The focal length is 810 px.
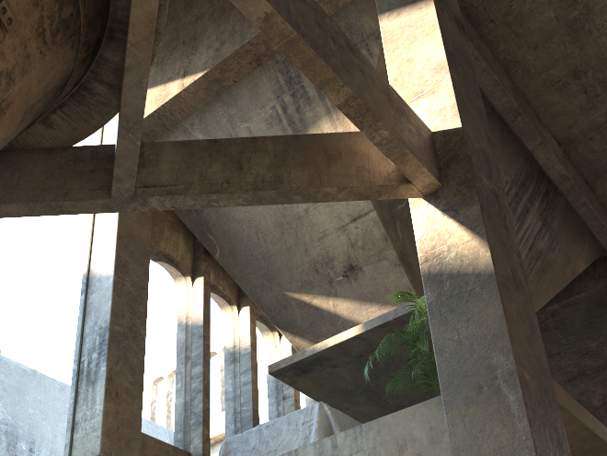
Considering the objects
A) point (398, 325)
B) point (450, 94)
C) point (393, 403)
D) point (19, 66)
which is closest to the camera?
point (19, 66)

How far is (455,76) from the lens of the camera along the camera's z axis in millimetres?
7830

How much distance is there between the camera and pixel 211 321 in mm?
62621

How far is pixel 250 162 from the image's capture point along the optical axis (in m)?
7.19

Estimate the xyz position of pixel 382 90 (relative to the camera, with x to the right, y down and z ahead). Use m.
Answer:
(0.63, -1.09, 6.80)

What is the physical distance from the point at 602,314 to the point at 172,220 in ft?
26.3

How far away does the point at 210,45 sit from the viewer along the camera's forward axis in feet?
35.8

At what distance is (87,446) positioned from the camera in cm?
844

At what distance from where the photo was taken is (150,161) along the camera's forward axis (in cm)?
719

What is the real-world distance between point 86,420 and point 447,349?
14.6 ft

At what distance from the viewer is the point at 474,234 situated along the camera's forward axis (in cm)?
661

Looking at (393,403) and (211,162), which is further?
(393,403)

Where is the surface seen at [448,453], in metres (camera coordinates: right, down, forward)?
(1.13, 1.74, 6.17)

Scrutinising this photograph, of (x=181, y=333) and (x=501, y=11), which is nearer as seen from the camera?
(x=501, y=11)

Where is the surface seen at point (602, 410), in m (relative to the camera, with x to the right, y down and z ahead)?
(6.43, 3.90, 17.35)

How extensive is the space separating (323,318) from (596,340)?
23.5ft

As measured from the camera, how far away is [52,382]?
173 ft

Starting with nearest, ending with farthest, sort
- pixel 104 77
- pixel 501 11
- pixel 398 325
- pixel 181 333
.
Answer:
pixel 104 77 < pixel 398 325 < pixel 501 11 < pixel 181 333

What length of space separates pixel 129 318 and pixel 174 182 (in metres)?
3.12

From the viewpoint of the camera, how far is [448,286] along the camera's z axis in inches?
256

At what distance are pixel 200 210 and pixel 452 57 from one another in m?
4.46

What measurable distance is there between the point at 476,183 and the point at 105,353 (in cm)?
465

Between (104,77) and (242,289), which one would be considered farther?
(242,289)
